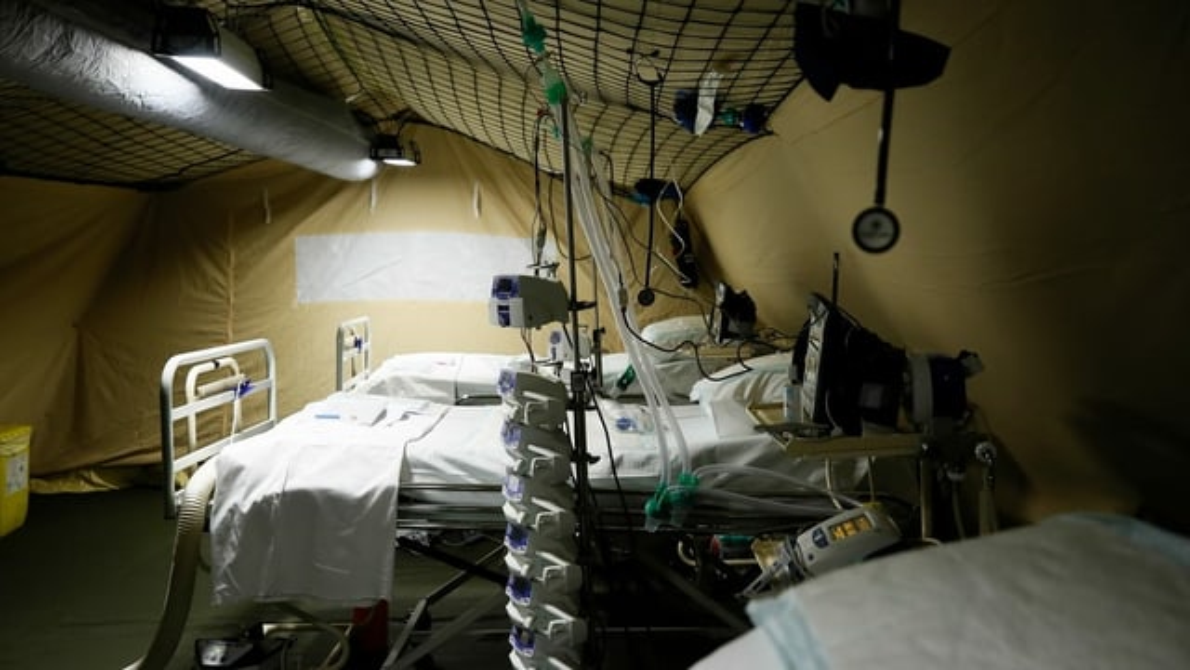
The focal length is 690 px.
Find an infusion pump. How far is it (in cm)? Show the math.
Position in the image: (845, 540)
Opposite edges: (794, 559), (895, 523)
Apparent size = sqrt((895 - 794)**2 + (559 - 523)**2) = 107 px
Actual size ~ 29.3 cm
Distance = focal length * actual size / apparent size = 690 * 29.3 / 107 = 188.9 cm
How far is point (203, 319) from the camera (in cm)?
511.5
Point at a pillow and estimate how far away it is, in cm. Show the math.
Position in the image: (666, 373)
Opposite edges: (603, 371), (700, 378)
Apparent size = sqrt((700 - 603)**2 + (378 - 371)**2) = 97 px
Actual size ~ 50.2 cm
Distance = focal length * actual size / apparent size = 690 * 50.2 / 97 = 357.1 cm
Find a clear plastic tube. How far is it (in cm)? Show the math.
Position in the image: (621, 308)
Opposite edges: (555, 107), (670, 482)
Apparent size = sqrt((670 - 555)**2 + (482 - 107)**2) = 392 px
Actual size ~ 118.6 cm
Distance = focal length * actual size / apparent size = 690 * 118.6 / 392 = 208.8 cm
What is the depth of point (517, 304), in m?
2.308
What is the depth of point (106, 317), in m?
4.952
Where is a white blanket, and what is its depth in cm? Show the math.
Position in the image: (315, 503)
Opposite edges: (225, 600), (408, 402)
Apparent size = sqrt((408 - 225)**2 + (600 - 402)**2) = 270 px
Actual size ~ 89.3 cm
Distance = focal length * actual size / apparent size = 690 * 89.3 / 270 = 228.2 cm
